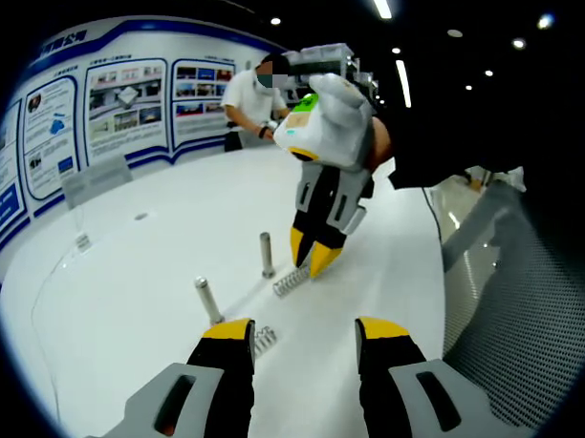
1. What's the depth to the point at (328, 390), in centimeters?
The depth is 11.6 centimeters.
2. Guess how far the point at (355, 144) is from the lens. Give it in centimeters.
15.3 centimeters or so.
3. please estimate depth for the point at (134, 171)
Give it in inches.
The camera is 62.9 inches from the point at (134, 171).
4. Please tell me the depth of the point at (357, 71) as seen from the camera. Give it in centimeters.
Its depth is about 212.4 centimeters.
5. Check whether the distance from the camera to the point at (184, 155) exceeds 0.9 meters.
Yes
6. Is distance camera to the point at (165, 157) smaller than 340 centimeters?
Yes
